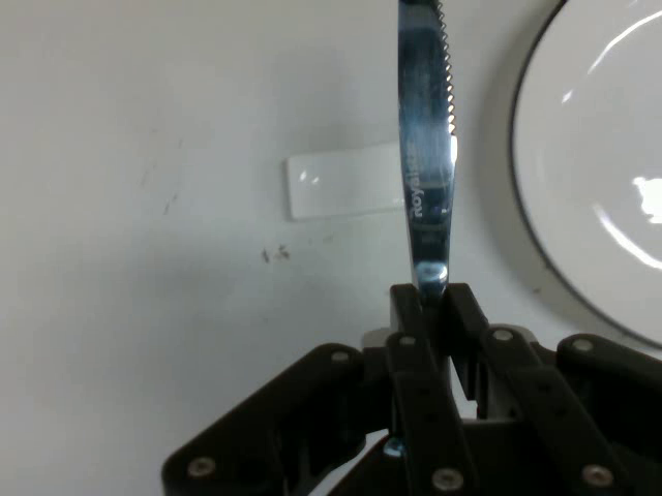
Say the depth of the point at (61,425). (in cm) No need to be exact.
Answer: 33
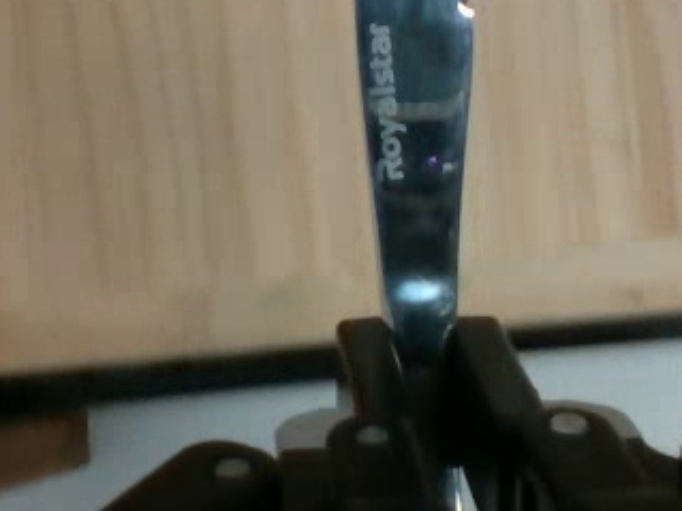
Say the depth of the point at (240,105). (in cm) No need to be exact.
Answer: 38
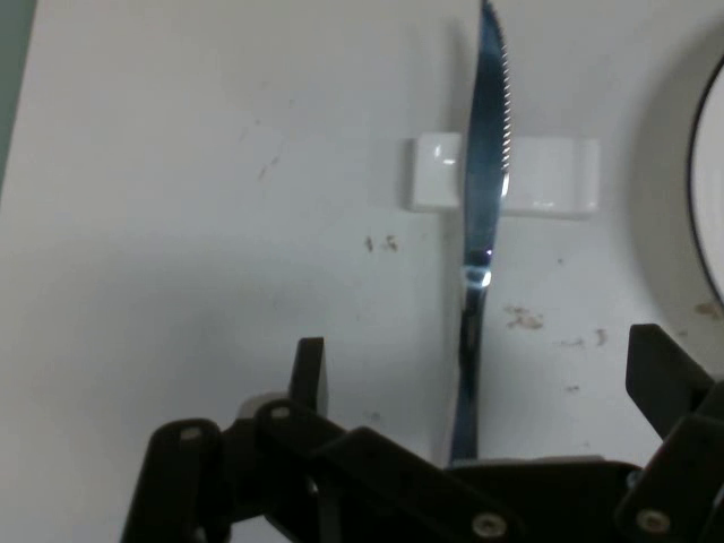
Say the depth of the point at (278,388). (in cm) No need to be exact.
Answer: 29
